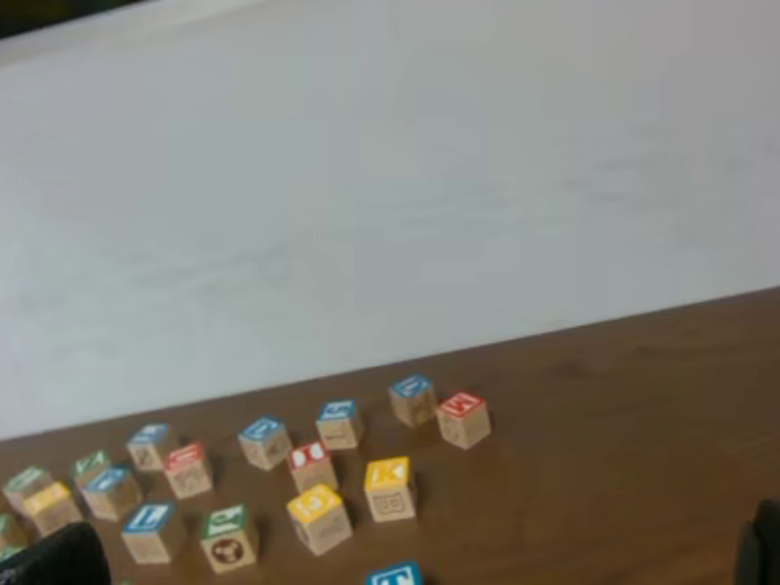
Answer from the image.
is the yellow-faced cube at column 314, row 509 too far away for the fingertips if they can only reach 0.8 m? Write 1 for yes and 0 for no. 0
Is the pale block at column 463, row 414 found to the left or right of the yellow-faced cube at column 314, row 509 in this wrist-cam image? right
would the gripper's fingertips end up short of the pale block at column 463, row 414 after going 0.14 m forward? Write 1 for yes and 0 for no. 1
